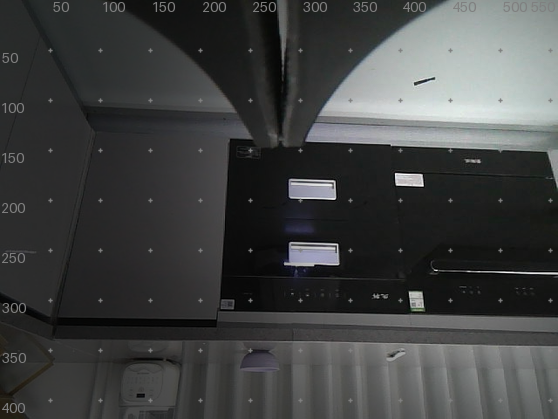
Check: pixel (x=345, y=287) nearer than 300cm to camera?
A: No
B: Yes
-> B: Yes
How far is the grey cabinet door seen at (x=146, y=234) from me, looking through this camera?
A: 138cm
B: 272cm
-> A: 138cm
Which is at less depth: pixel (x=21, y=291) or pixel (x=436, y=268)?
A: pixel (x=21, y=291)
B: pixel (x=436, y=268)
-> A: pixel (x=21, y=291)
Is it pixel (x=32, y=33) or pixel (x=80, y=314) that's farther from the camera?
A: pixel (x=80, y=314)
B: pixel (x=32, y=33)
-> A: pixel (x=80, y=314)
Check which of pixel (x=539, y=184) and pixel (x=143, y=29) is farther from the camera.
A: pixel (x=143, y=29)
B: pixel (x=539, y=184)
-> B: pixel (x=539, y=184)
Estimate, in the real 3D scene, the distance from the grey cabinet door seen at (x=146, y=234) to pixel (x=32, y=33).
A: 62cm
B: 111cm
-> A: 62cm
